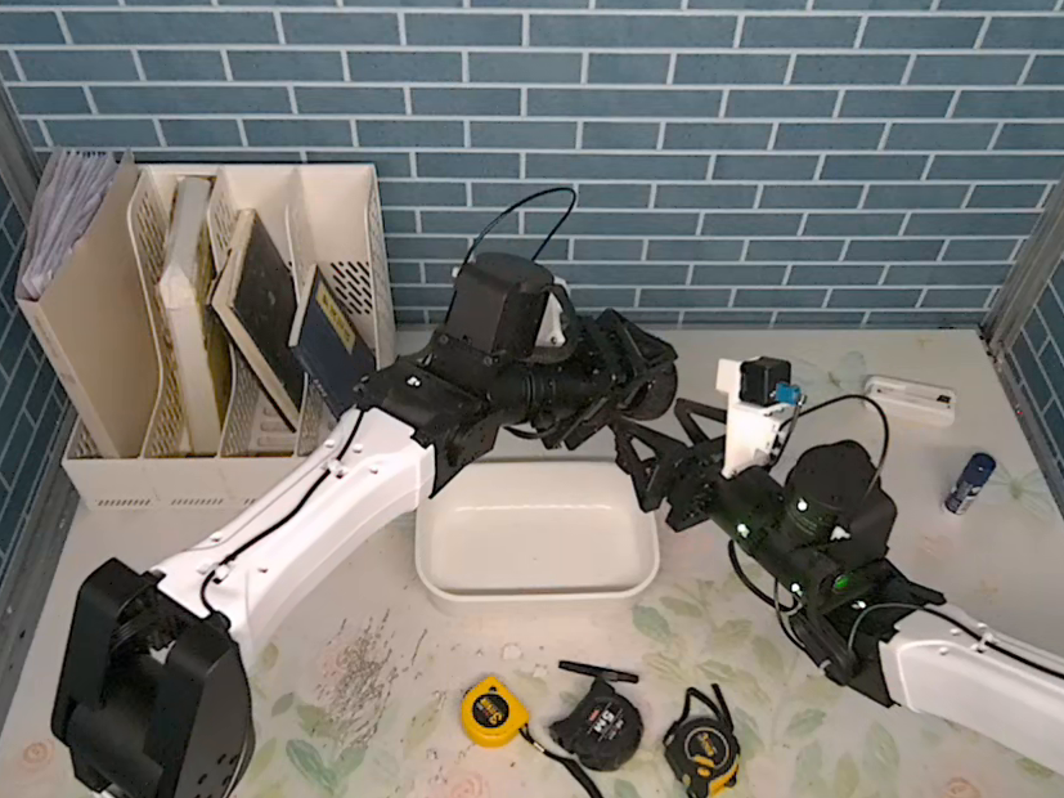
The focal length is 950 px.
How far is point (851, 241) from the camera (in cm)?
117.3
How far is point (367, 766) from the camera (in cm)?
88.0
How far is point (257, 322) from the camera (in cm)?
100.1
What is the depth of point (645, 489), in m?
0.748
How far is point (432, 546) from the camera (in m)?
1.020
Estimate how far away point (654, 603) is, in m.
0.987
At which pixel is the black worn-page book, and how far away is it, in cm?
(252, 303), 100.4 cm
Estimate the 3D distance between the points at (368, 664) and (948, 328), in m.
0.887
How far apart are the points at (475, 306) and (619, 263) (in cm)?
60.6
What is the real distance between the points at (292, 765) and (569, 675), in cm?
27.5
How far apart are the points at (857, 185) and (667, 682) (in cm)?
61.6
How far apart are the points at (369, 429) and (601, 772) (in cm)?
45.0
